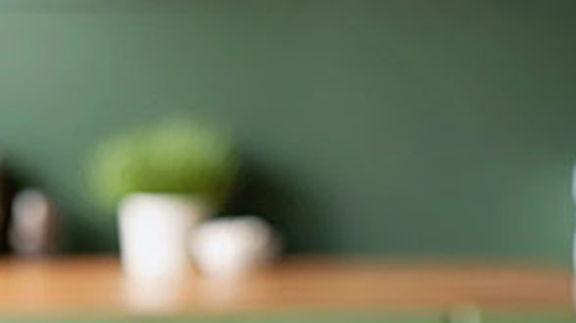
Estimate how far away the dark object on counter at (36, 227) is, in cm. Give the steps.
Opposite edges: (33, 187), (33, 258)
True size ≈ 19.0 cm
Size in pixels = 258 − 187 = 71 px
Focal length ≈ 1450 px
Depth = focal length × true size ÷ size in pixels = 1450 × 19.0 ÷ 71 = 388.0 cm
